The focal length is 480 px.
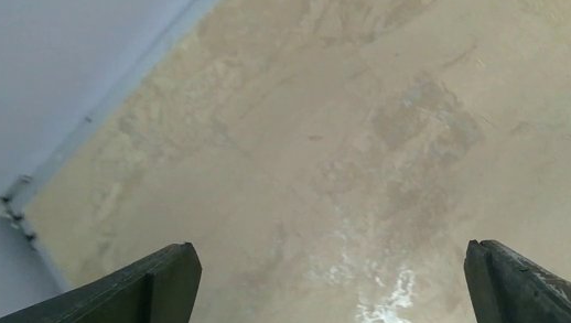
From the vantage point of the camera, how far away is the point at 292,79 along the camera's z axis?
450 millimetres

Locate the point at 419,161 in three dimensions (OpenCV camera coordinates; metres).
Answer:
(0.113, 0.000, 0.388)

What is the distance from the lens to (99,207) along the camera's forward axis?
0.509m

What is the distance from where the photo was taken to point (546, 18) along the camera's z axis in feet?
1.209

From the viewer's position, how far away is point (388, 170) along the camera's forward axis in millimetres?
398

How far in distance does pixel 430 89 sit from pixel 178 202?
0.849 feet

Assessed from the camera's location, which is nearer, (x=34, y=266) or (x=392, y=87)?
(x=392, y=87)

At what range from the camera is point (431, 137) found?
1.274 ft

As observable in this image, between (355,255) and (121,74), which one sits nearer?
(355,255)

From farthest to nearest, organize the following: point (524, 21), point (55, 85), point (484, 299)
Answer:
point (55, 85), point (524, 21), point (484, 299)

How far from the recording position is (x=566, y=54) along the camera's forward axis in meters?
0.357

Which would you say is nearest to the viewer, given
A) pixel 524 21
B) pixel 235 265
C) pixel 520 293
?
pixel 520 293

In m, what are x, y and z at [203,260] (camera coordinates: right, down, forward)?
(-0.074, 0.092, 0.451)

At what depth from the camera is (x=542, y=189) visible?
34.5cm

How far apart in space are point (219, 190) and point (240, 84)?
104mm

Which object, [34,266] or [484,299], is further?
[34,266]

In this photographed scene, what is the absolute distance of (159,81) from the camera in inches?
20.14

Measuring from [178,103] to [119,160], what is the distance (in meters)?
0.084

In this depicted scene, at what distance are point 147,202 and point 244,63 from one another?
0.166 meters

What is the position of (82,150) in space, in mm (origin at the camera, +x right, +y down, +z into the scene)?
(-209, -11, 532)

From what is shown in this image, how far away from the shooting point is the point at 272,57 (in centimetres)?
46.4

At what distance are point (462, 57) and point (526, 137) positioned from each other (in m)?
0.088

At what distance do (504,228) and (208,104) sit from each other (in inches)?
11.72
